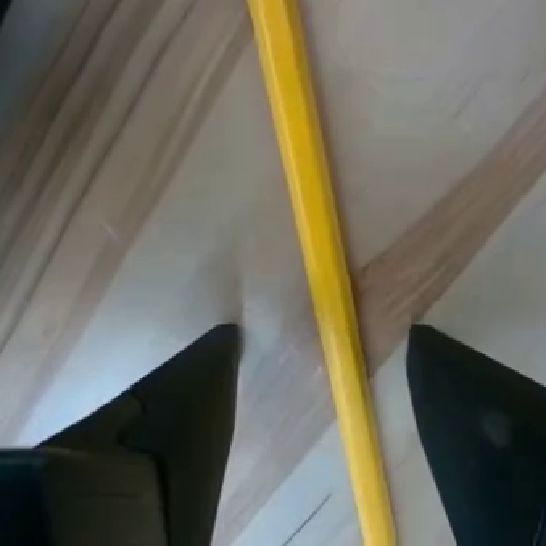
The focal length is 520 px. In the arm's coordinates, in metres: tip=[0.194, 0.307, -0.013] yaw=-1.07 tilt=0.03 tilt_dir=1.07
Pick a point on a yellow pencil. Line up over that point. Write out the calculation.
Yellow pencil: pixel (313, 248)
Where the gripper would land: (332, 351)
Gap right in the picture ≈ -0.004 m
Gap up in the picture ≈ 0.024 m
Picture right, in the arm's axes = (cos(yaw), sin(yaw)) = (cos(-1.07), sin(-1.07)) = (0.480, -0.877)
Picture up, in the arm's axes = (-sin(yaw), cos(yaw)) = (0.877, 0.480)
Move = gap right × picture right + gap up × picture up = -0.004 × (0.480, -0.877) + 0.024 × (0.877, 0.480) = (0.019, 0.015) m
Goal = tip + move = (0.194, 0.307) + (0.019, 0.015) = (0.213, 0.322) m
Length of the move = √(0.019² + 0.015²) = 0.024 m
Lined up before moving (within 0.02 m)? 0.024 ≥ 0.02, so no
